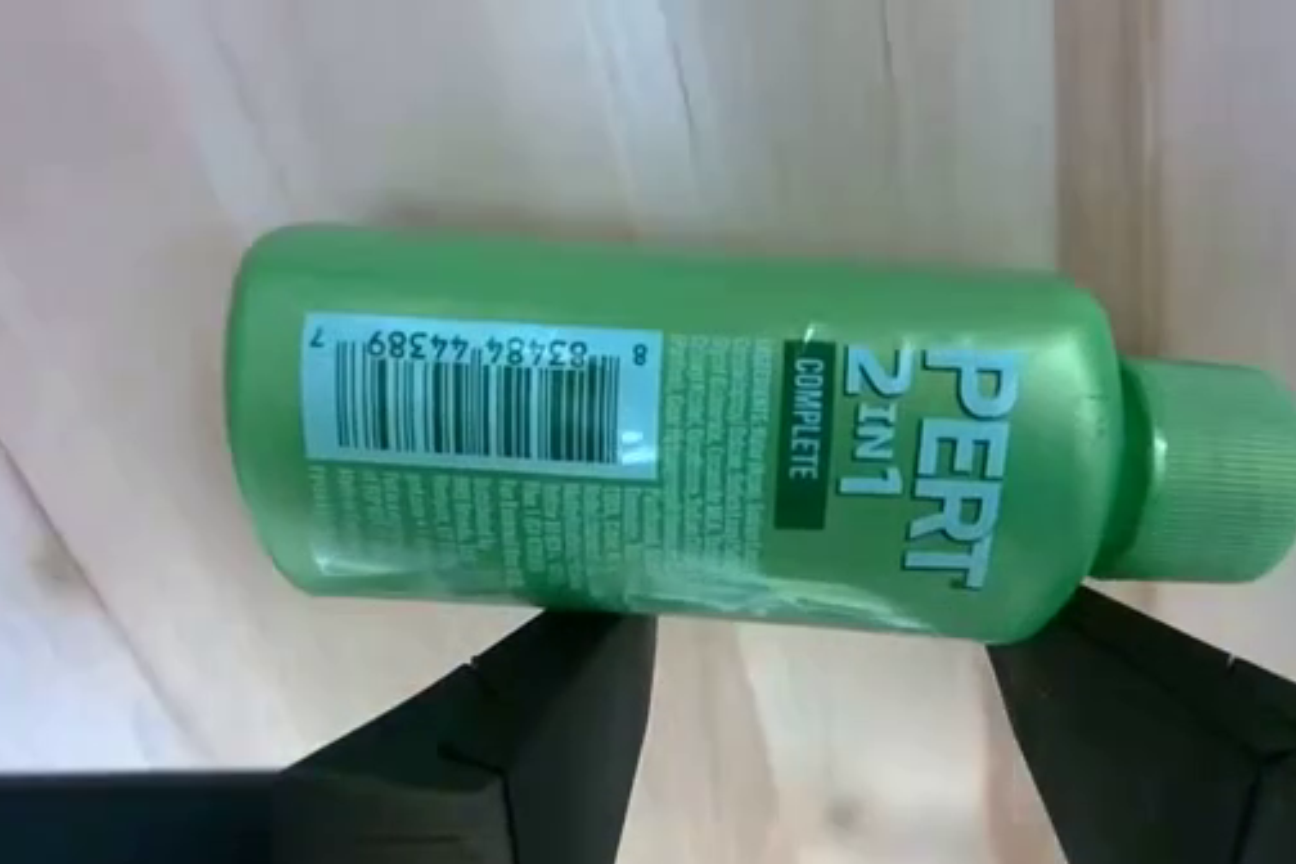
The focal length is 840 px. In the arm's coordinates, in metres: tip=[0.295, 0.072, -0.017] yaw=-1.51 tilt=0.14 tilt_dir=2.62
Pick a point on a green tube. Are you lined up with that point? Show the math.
Green tube: pixel (556, 425)
Spot straight below the gripper: (842, 600)
Gap right in the picture: about -0.024 m
Gap up in the picture: about 0.039 m
Picture right, in the arm's axes = (cos(yaw), sin(yaw)) = (cos(-1.51), sin(-1.51)) = (0.061, -0.998)
Picture up, in the arm's axes = (-sin(yaw), cos(yaw)) = (0.998, 0.061)
Move = gap right * picture right + gap up * picture up = -0.024 * (0.061, -0.998) + 0.039 * (0.998, 0.061) = (0.037, 0.026) m
New position = tip + move = (0.295, 0.072) + (0.037, 0.026) = (0.332, 0.098) m
Length of the move = sqrt(0.037^2 + 0.026^2) = 0.045 m
Lined up (within 0.02 m)? 0.045 >= 0.02, so no
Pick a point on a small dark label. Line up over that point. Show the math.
Small dark label: pixel (808, 356)
Spot straight below the gripper: (842, 600)
Gap right in the picture: about -0.004 m
Gap up in the picture: about 0.044 m
Picture right, in the arm's axes = (cos(yaw), sin(yaw)) = (cos(-1.51), sin(-1.51)) = (0.061, -0.998)
Picture up, in the arm's axes = (-sin(yaw), cos(yaw)) = (0.998, 0.061)
Move = gap right * picture right + gap up * picture up = -0.004 * (0.061, -0.998) + 0.044 * (0.998, 0.061) = (0.044, 0.007) m
New position = tip + move = (0.295, 0.072) + (0.044, 0.007) = (0.339, 0.079) m
Length of the move = sqrt(0.044^2 + 0.007^2) = 0.045 m
Lined up already (within 0.02 m)? 0.045 >= 0.02, so no
